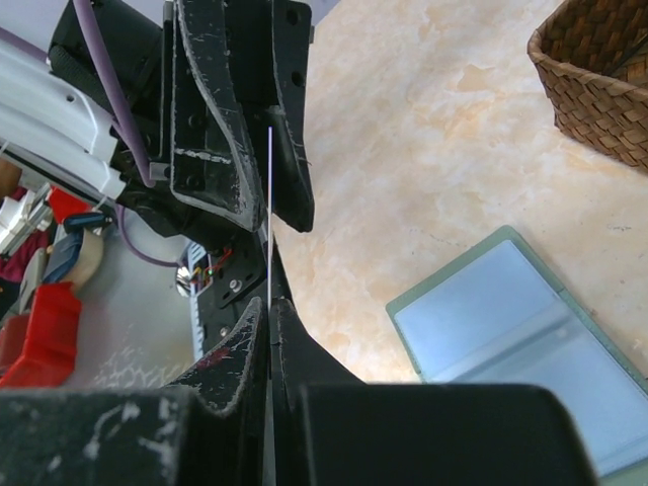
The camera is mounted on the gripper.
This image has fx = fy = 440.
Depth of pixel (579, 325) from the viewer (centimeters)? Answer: The camera is 25.1 centimeters from pixel (579, 325).
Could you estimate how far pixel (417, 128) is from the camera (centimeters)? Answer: About 41.1 centimeters from the camera.
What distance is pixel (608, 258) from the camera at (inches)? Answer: Pixel (608, 258) sits about 10.4 inches away.
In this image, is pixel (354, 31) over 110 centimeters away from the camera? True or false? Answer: false
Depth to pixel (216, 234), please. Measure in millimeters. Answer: 482 millimeters.
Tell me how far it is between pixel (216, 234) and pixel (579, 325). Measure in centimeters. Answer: 35.3 centimeters or so.
